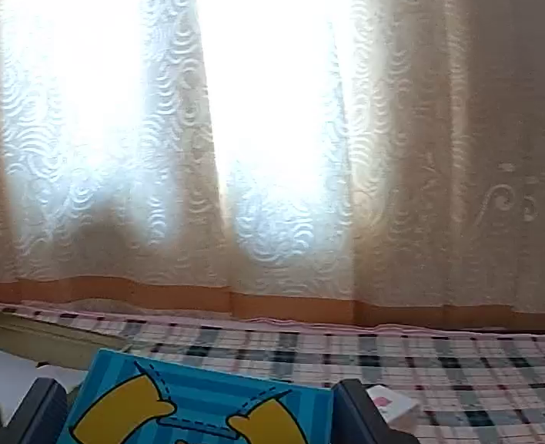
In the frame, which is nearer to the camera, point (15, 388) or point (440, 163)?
point (15, 388)

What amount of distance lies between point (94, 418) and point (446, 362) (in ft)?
1.35

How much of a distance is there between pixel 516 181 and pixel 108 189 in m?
0.49

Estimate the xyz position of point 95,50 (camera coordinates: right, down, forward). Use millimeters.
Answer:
(-195, -201, 491)

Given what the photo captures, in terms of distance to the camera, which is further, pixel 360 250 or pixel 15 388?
pixel 360 250

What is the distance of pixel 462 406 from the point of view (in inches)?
13.77

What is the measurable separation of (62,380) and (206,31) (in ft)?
1.23

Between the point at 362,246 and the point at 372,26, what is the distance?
24.6 centimetres

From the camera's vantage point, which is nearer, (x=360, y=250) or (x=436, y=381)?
(x=436, y=381)

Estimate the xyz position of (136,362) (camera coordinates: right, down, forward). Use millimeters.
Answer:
(-34, 36, 114)

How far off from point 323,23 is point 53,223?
0.39 m

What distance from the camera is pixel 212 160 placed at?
507 millimetres

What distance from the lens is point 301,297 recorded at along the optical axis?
0.53 meters

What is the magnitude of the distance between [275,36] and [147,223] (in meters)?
0.26

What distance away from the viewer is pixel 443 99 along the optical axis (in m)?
0.48

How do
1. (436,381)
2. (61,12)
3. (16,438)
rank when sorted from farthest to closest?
1. (61,12)
2. (436,381)
3. (16,438)

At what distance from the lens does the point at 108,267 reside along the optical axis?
0.56 metres

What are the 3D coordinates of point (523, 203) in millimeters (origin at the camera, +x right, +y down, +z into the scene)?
(296, -27, 498)

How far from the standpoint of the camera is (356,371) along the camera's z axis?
1.367ft

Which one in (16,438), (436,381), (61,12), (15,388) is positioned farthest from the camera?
(61,12)

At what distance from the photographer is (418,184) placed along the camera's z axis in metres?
0.50

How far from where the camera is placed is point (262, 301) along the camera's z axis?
0.54m

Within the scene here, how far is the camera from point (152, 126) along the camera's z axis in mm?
499
